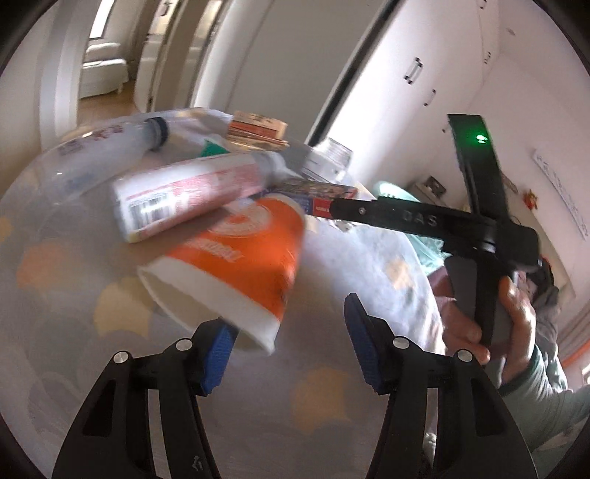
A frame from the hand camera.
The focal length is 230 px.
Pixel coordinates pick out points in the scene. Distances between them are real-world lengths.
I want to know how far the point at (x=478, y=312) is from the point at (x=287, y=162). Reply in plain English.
Straight-line distance, the point at (x=478, y=312) to the point at (x=287, y=162): 31.7 centimetres.
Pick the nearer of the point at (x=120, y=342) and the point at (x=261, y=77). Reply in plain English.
Between the point at (x=120, y=342) and the point at (x=261, y=77), the lens is nearest to the point at (x=120, y=342).
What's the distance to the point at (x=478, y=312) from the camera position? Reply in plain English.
The point at (x=478, y=312) appears at a camera distance of 12.1 centimetres.
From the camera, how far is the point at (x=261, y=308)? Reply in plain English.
The point at (x=261, y=308) has a depth from the camera of 9.4 centimetres.
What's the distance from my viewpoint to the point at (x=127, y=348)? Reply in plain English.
The depth of the point at (x=127, y=348) is 9.8 centimetres.
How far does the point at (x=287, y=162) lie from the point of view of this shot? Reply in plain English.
The range from the camera to the point at (x=287, y=162) is 33.8 centimetres.
